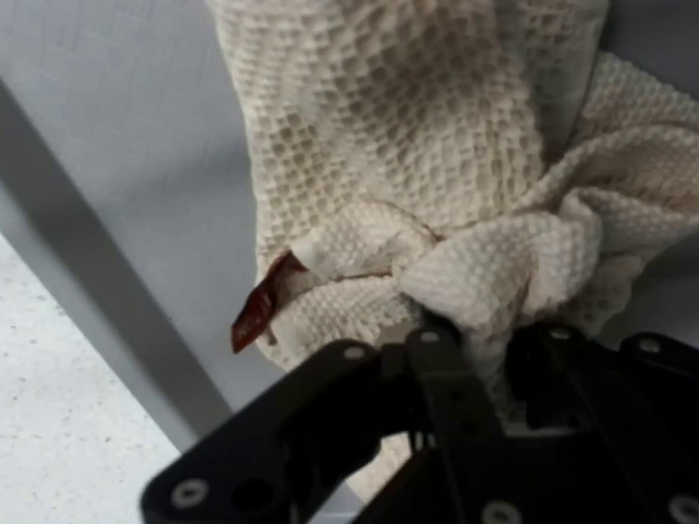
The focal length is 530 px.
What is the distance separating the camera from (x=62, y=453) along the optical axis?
24.6 cm

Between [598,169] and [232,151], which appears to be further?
[232,151]

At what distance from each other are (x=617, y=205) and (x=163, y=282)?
14.4cm

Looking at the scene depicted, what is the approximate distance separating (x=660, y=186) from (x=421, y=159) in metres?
0.07

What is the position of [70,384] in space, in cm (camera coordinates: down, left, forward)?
(5.0, 11.3, 22.1)

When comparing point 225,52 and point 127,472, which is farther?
point 127,472

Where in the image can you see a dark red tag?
(256, 314)

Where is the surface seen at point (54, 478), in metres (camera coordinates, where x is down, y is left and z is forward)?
(0.102, 0.138, 0.256)

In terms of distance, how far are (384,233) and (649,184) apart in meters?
0.07

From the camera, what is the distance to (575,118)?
0.462 ft

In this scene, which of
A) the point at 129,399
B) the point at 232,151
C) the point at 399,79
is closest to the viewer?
the point at 399,79

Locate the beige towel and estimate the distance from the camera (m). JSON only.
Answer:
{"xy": [393, 117], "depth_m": 0.131}

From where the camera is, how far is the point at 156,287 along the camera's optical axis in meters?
0.19

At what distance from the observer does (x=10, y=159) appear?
0.15 meters

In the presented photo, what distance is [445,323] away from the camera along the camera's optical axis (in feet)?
0.44

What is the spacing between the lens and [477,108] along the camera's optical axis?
0.427 feet

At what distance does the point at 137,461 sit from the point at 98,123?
159 mm

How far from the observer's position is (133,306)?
7.28 inches

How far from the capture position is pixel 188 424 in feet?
0.67
